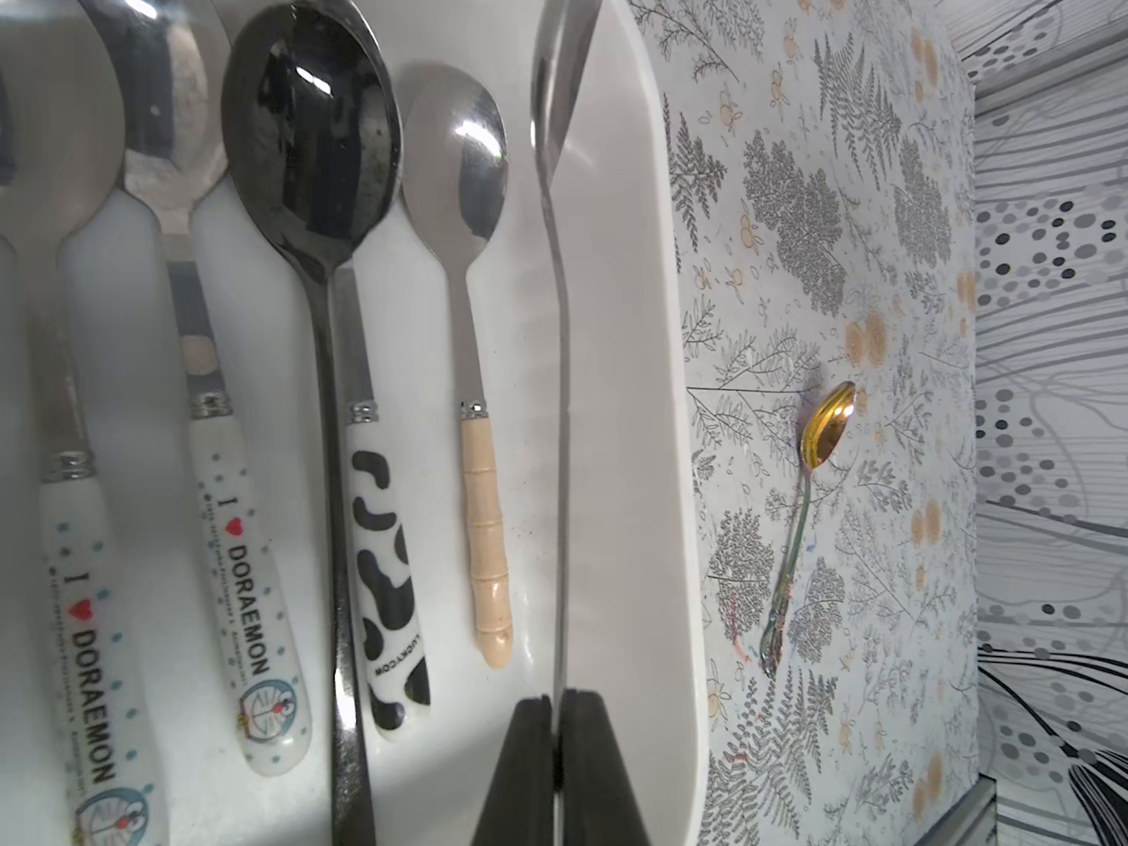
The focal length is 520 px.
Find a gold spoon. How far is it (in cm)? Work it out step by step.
Pixel: (822, 434)
Edge pixels: (759, 653), (837, 385)
Size in the image = sqrt((837 - 759)**2 + (653 - 385)**2) = 279 px
True size ~ 14.9 cm
Distance from the camera = focal length * true size / size in the image = 520 * 14.9 / 279 = 27.8 cm
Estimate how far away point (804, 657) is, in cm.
30.9
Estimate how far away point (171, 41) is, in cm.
11.2
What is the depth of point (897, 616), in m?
0.404
